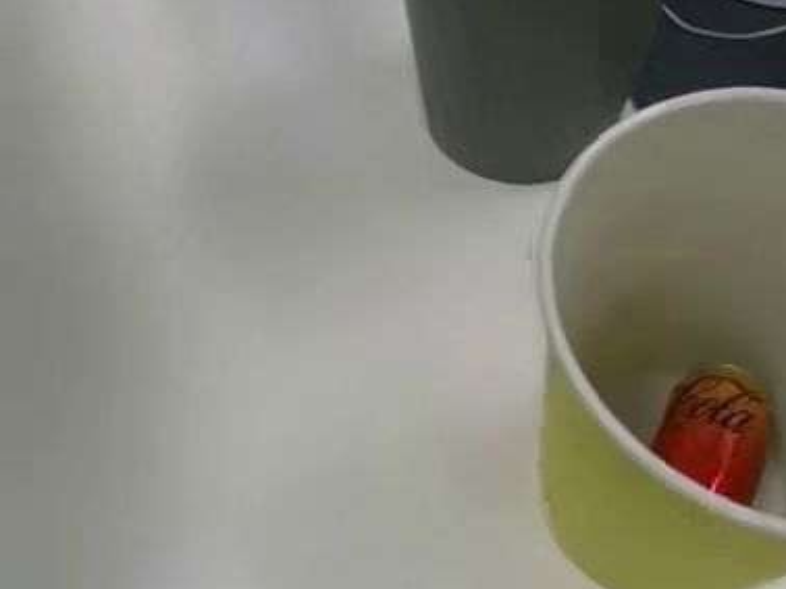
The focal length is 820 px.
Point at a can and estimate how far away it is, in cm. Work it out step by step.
Location: (712, 429)
Edges: (669, 406), (767, 450)
Size in the image = √((767 - 669)² + (450 - 406)²) = 107 px
Real size ≈ 6.1 cm
Distance = focal length × real size / size in the image = 820 × 6.1 / 107 = 46.7 cm
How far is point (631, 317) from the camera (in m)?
0.48
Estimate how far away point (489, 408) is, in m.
0.54
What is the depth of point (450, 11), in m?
0.50
